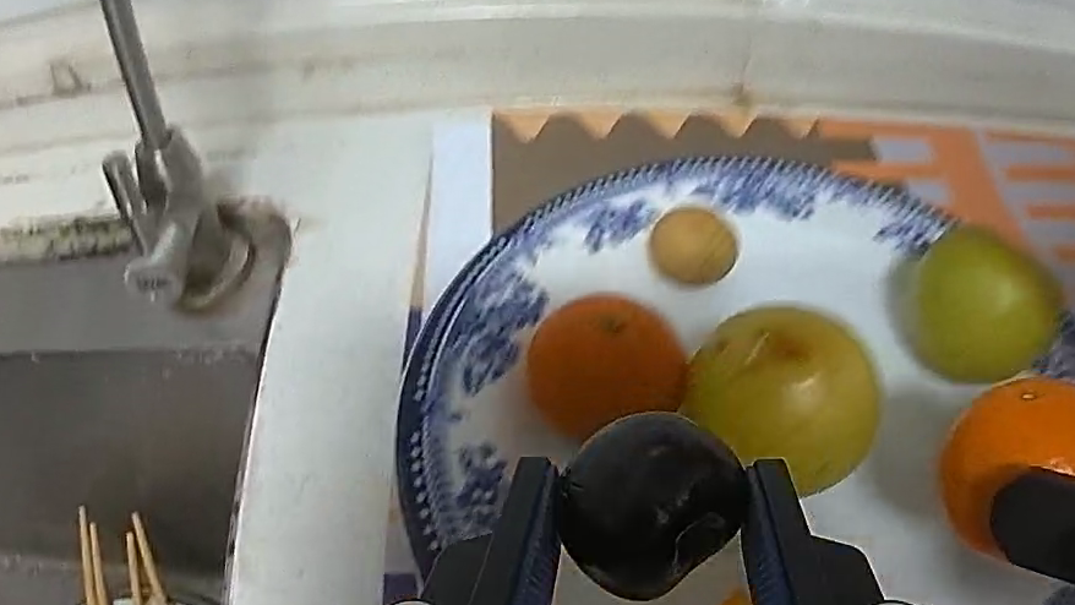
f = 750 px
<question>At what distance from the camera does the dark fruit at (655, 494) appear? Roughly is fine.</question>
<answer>11 cm.</answer>
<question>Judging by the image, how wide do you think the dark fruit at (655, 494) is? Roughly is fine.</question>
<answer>3 cm.</answer>
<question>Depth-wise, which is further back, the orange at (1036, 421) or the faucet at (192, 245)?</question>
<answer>The faucet.</answer>
